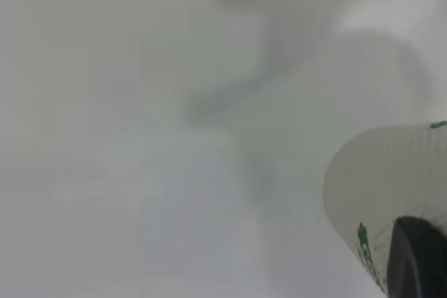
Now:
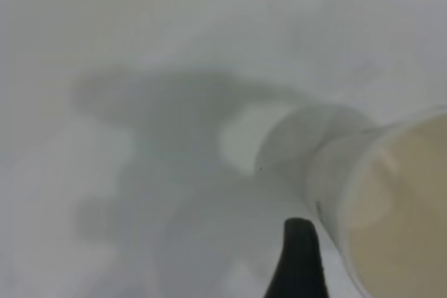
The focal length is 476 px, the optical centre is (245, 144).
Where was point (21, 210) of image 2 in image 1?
[132, 65]
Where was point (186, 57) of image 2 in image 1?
out of view
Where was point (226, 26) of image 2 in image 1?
out of view
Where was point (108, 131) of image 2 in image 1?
[205, 7]
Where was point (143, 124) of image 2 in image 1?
[235, 3]
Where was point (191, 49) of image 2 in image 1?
out of view
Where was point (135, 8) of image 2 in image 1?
out of view
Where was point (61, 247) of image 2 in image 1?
[160, 99]
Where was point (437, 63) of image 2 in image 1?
out of view
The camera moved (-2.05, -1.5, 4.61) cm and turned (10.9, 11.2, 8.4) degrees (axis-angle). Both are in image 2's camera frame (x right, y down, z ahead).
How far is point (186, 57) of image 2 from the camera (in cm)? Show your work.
In image 1: out of view, so can't triangulate
Estimated depth ≈ 29.6 cm
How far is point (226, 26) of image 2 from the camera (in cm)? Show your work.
In image 1: out of view, so can't triangulate
Estimated depth ≈ 29.9 cm
